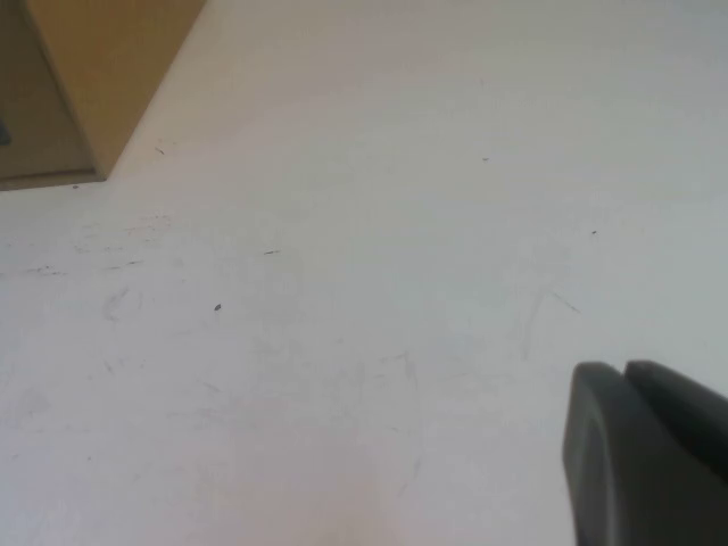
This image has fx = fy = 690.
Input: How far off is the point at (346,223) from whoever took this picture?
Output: 39.1 cm
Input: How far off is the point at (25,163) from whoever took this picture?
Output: 45.6 cm
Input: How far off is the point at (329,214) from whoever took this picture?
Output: 40.0 cm
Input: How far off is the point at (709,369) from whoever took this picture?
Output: 27.9 cm
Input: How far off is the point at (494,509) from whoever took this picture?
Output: 24.6 cm
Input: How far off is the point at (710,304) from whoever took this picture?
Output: 30.6 cm
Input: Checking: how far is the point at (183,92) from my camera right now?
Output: 55.8 cm
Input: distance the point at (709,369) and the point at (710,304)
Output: 3.9 cm
